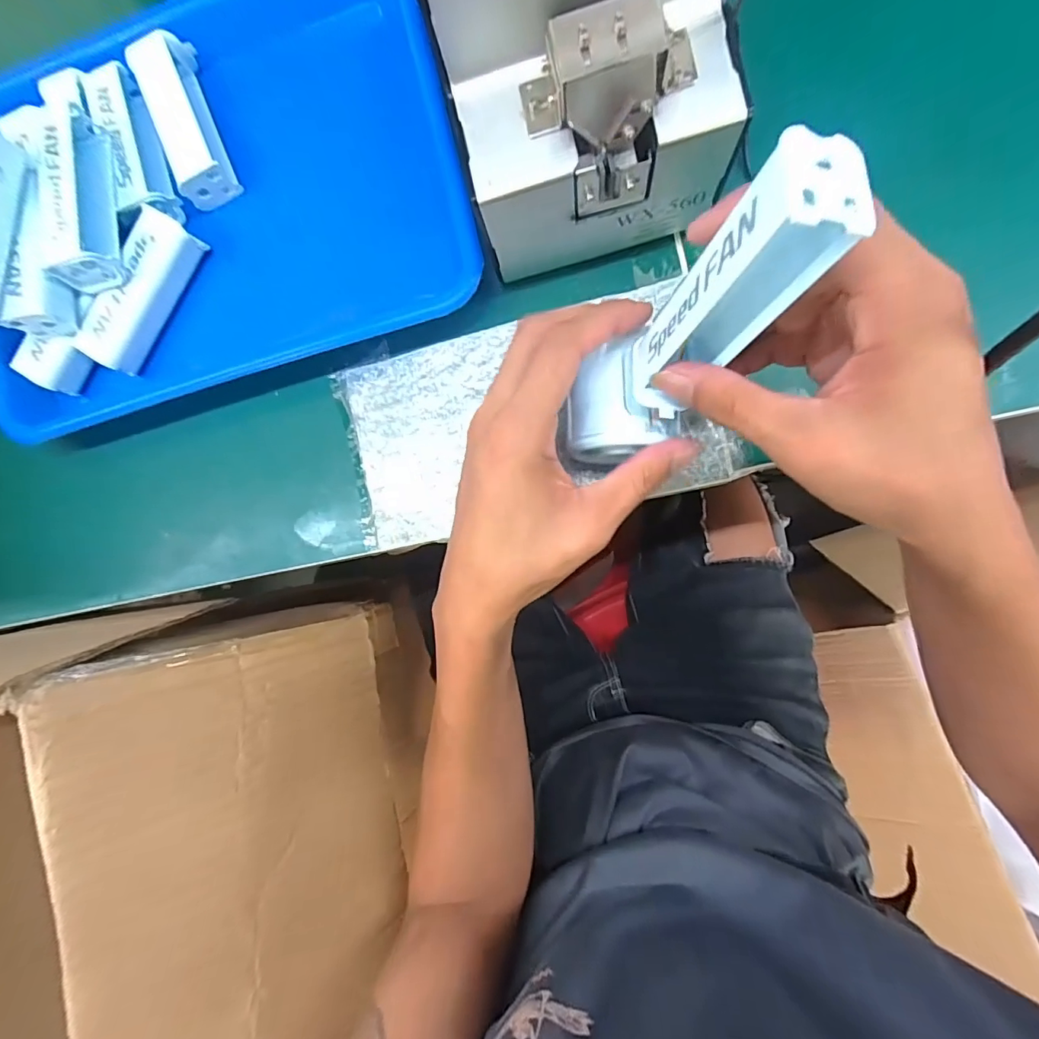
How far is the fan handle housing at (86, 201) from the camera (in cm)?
28.8
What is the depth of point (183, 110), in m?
0.301
